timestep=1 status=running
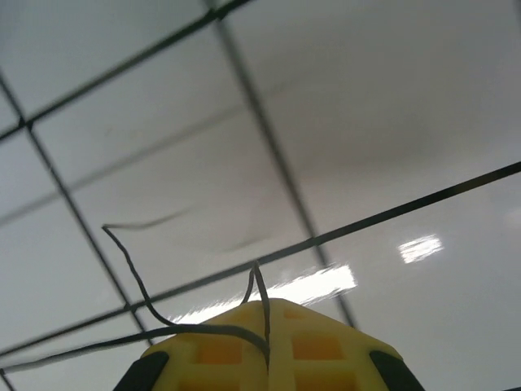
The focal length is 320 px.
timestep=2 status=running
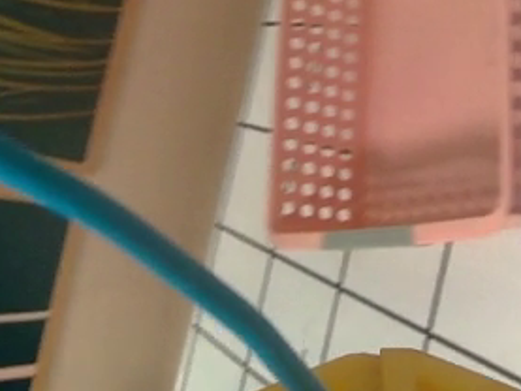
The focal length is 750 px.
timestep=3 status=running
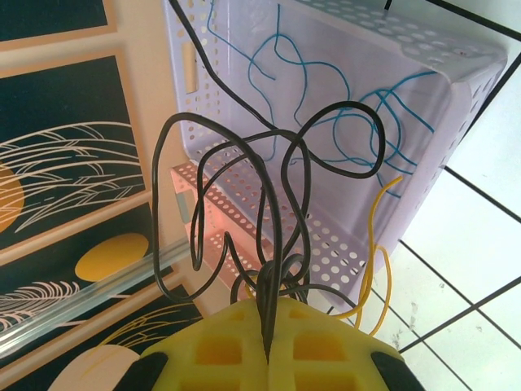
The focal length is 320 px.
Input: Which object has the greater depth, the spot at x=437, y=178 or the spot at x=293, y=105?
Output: spot at x=293, y=105
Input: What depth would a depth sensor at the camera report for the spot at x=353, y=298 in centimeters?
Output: 32.8
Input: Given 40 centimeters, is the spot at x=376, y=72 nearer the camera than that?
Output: Yes.
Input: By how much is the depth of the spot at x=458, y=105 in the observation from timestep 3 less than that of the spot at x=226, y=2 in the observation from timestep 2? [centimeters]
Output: 62.7
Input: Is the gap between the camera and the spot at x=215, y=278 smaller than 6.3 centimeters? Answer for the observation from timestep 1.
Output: No.
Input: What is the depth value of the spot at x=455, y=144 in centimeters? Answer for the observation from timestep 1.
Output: 12.4
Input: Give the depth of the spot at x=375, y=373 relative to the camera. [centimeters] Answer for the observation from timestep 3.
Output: 5.6
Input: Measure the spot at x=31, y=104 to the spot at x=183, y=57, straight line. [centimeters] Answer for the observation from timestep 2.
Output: 15.5
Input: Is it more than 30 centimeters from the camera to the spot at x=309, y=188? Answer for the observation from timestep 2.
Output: Yes.
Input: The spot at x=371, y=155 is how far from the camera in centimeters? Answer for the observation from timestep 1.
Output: 12.9
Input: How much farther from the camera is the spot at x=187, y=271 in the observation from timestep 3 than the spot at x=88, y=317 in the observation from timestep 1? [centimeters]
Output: 74.8
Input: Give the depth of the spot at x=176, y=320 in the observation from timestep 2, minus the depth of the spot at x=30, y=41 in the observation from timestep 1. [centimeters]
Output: 67.3
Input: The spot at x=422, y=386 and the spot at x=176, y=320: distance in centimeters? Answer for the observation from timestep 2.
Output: 74.3
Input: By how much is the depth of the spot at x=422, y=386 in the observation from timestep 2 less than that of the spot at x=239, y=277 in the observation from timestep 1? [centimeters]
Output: 6.9
